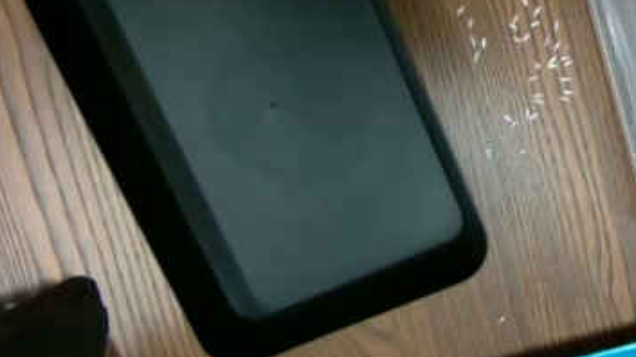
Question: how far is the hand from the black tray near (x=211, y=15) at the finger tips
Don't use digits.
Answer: twelve inches

